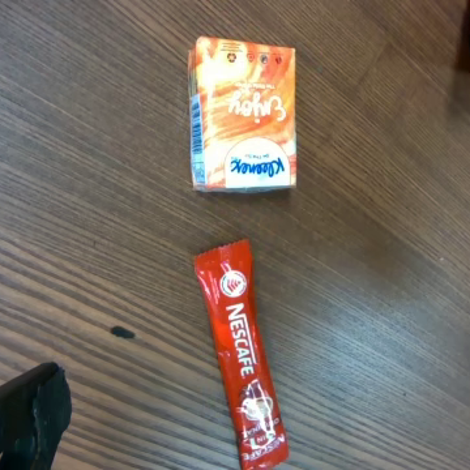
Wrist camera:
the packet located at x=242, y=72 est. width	5cm
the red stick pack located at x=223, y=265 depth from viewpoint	24cm
